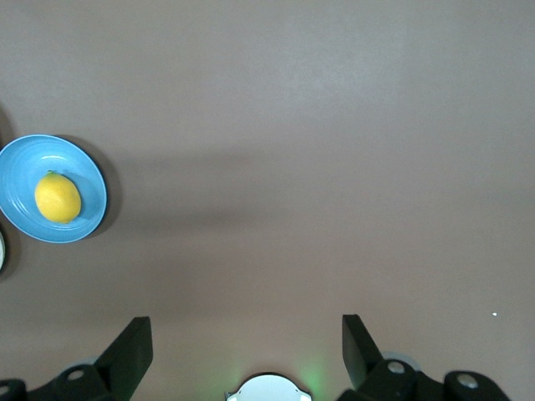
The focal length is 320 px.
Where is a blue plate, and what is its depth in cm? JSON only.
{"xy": [30, 156], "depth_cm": 56.4}
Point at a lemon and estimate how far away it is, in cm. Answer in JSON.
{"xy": [58, 200], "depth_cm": 53.7}
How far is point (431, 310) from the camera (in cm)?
66.2
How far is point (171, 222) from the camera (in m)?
0.61
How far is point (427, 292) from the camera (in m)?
0.65
